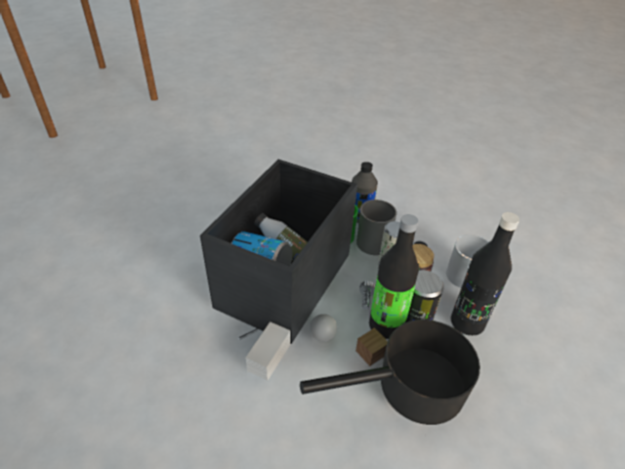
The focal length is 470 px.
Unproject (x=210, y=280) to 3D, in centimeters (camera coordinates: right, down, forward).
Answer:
(-21.2, 9.6, 98.3)

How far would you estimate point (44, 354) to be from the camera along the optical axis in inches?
37.42

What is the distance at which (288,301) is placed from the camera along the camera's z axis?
89.7 cm

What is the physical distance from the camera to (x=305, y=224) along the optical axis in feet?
3.87

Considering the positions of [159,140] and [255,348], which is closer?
[255,348]

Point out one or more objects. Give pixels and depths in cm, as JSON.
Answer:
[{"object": "pot", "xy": [421, 367], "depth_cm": 95.0}, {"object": "cube", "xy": [371, 347], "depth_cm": 93.4}, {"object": "bottle", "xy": [484, 279], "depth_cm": 90.3}, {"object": "ball", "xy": [323, 327], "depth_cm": 95.7}]

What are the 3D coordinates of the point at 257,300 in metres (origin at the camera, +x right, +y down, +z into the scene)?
(-0.110, 0.132, 0.945)

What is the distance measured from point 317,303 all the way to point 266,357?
207 mm

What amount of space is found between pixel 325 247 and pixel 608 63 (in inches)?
76.45

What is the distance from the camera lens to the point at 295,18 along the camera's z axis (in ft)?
8.09

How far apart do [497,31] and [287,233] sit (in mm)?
2013

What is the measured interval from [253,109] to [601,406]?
1.37 metres

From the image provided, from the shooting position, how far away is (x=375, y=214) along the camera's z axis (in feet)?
3.96

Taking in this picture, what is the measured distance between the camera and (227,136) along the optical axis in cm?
158.4

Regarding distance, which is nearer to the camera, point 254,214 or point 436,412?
point 436,412

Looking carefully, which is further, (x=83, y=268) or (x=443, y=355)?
(x=83, y=268)

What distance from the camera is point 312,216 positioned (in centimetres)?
114.9

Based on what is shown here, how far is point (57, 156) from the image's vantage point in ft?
4.80
